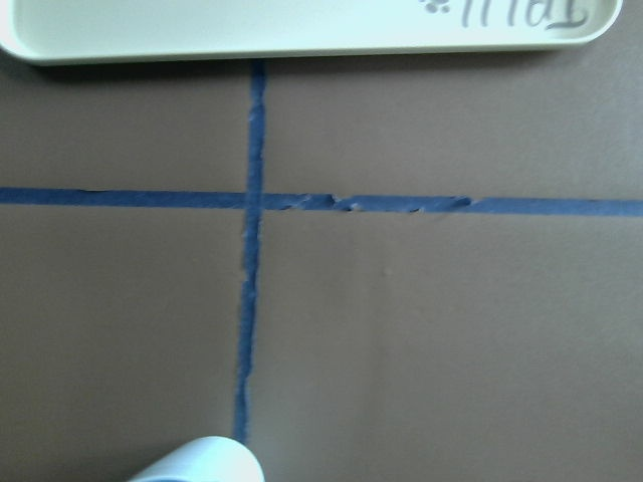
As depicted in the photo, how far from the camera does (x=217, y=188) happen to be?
0.277 m

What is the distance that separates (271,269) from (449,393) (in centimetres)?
12.5

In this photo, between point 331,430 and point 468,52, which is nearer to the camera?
point 331,430

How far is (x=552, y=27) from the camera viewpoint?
11.27 inches

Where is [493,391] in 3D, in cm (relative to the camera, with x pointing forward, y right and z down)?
(26.8, 9.9, 8.8)

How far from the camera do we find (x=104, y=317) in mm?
270

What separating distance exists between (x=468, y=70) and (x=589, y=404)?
21.0cm

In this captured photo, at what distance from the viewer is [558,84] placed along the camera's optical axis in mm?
285

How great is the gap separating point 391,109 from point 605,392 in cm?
20.8

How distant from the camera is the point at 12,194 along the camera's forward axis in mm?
276

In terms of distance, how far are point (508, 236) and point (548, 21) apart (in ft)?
0.448

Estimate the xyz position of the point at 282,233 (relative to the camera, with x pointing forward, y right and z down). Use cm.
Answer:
(27.5, -2.4, -0.4)

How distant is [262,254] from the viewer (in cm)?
27.4

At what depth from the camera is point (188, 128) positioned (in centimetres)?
28.0

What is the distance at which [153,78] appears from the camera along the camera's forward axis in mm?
283

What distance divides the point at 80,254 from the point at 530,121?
0.923 ft

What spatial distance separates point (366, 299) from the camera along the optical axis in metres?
0.272

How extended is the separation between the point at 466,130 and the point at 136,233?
0.681 feet

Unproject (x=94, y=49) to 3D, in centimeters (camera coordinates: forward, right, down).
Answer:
(28.1, -13.8, -11.5)
